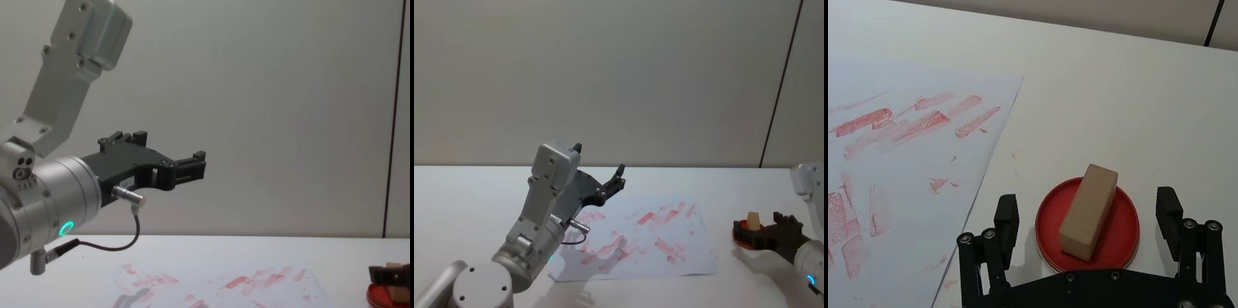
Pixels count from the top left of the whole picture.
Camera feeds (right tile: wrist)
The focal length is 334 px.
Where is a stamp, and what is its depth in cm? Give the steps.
Position in the image: (1089, 213)
Edge pixels: (1070, 255), (1104, 168)
Apparent span = sqrt((1104 - 1070)^2 + (255 - 168)^2) = 93 px
Actual span: about 5.1 cm
Depth = focal length * actual span / apparent span = 334 * 5.1 / 93 = 18.3 cm
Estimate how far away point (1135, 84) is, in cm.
29.7
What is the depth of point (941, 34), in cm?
32.2
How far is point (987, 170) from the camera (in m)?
0.244
